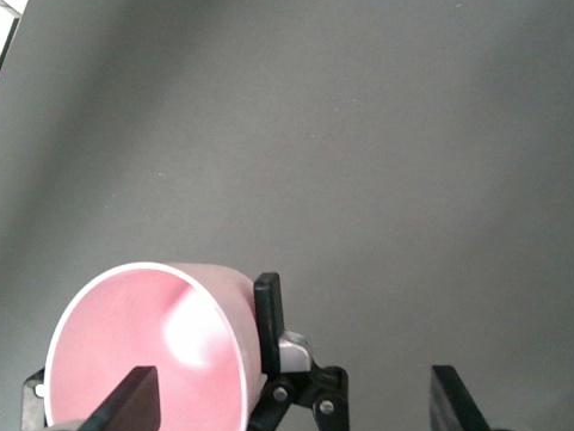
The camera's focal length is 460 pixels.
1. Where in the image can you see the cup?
(187, 407)
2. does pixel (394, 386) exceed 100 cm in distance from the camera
no
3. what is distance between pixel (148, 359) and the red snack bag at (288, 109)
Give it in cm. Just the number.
no red snack bag in this image
